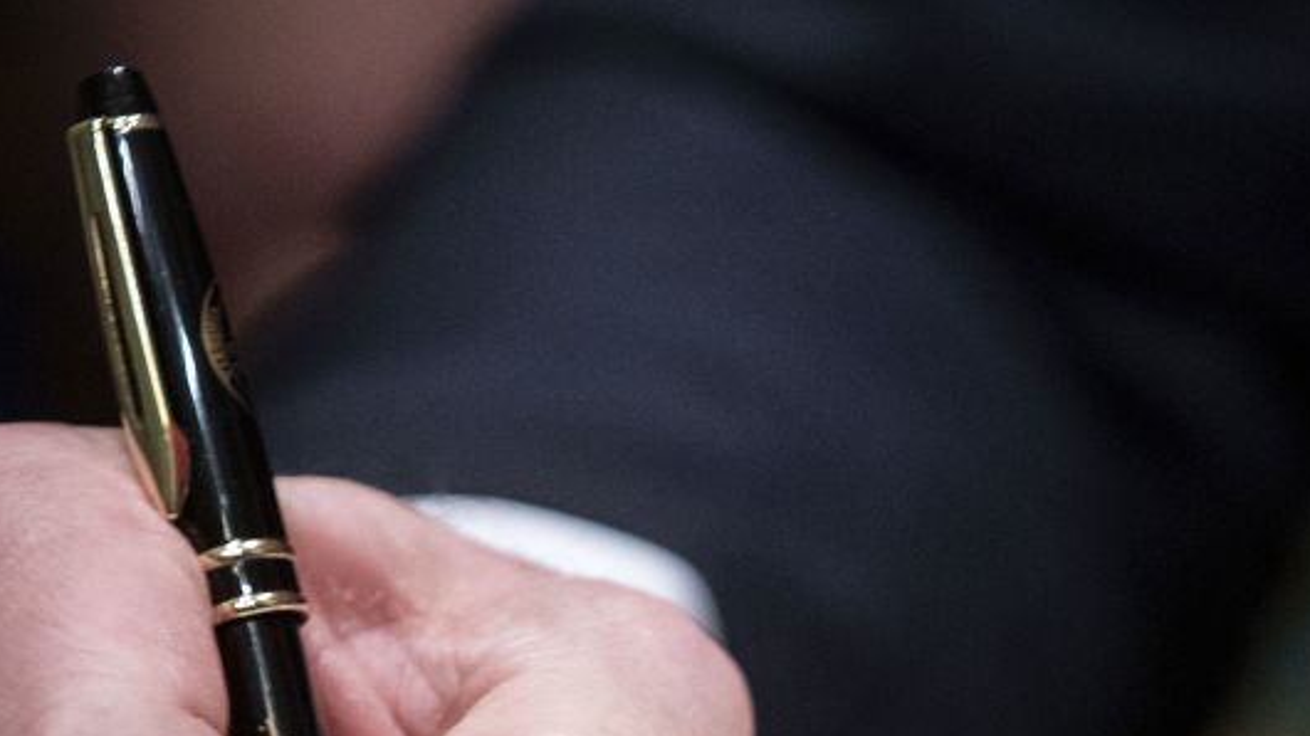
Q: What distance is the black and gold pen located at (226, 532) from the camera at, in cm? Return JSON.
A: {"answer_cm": 43.3}
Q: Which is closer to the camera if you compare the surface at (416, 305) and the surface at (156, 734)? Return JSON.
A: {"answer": "surface at (156, 734)"}
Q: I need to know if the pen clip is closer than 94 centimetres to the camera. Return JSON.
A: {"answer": true}
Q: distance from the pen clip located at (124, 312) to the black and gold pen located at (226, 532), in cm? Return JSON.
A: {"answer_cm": 2.6}
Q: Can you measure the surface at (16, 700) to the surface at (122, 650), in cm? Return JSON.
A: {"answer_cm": 1.1}
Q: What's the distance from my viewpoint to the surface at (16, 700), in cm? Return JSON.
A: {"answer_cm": 41.9}
